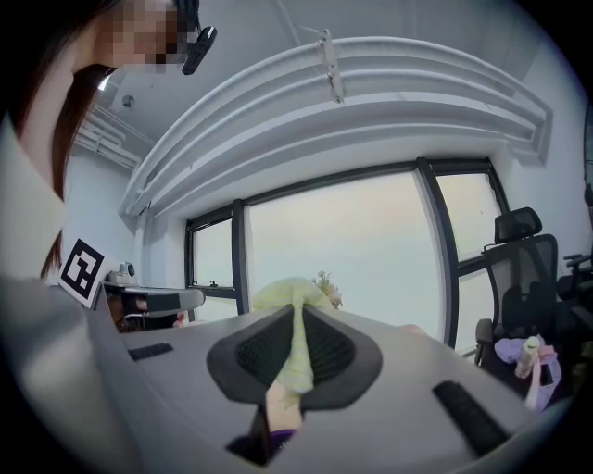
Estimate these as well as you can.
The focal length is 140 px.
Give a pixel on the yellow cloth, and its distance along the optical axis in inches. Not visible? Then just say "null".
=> column 289, row 292, 4.6 in
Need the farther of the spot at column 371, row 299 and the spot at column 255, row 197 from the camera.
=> Looks like the spot at column 255, row 197.
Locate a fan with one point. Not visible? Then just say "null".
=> null
